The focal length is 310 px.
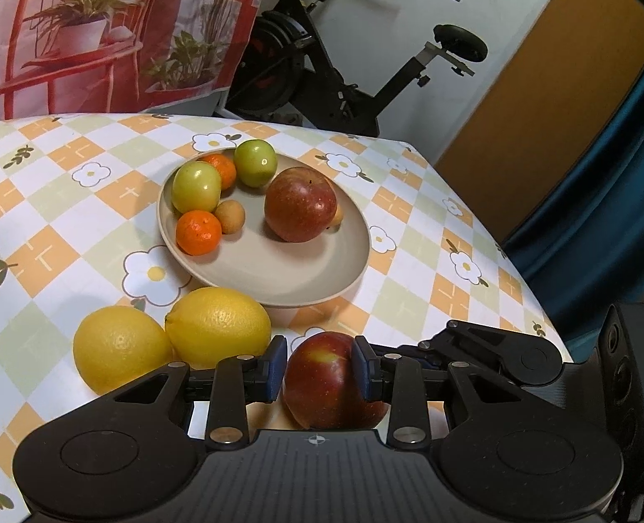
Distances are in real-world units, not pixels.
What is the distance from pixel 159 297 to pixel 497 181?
870mm

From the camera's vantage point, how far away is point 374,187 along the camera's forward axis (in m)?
0.422

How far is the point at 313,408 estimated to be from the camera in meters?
0.150

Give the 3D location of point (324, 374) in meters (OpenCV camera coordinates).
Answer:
(0.001, 0.058, 0.151)

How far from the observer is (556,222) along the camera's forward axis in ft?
2.306

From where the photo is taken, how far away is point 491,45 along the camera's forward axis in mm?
933

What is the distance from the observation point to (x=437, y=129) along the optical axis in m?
1.280

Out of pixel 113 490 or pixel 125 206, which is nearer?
pixel 113 490

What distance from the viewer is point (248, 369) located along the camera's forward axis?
0.105m

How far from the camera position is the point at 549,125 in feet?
1.979

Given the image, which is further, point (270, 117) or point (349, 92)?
point (270, 117)

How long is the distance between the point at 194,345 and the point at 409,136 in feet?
4.714

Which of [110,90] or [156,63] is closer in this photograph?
[110,90]

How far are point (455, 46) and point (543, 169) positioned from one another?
505 millimetres

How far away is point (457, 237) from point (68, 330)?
1.540 ft

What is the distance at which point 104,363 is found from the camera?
0.120 meters

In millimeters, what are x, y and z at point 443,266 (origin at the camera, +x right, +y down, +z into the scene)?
(150, 6, 367)

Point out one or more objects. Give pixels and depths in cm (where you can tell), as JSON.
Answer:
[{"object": "dark red apple", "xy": [324, 388], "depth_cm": 14.9}, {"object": "checked flower tablecloth", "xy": [74, 205], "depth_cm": 21.5}, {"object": "printed backdrop", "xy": [116, 43], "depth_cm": 53.0}, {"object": "teal curtain", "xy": [594, 176]}, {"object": "exercise bike", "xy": [324, 72], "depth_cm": 106.1}, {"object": "beige plate", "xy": [282, 299]}]
